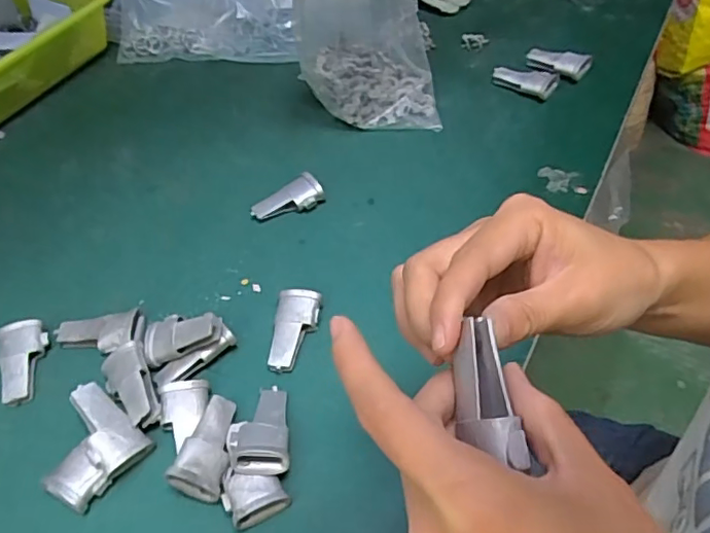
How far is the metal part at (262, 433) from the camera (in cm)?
38.0
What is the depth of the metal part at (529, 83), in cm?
62.1
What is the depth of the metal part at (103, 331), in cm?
44.7
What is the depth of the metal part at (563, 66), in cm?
63.6
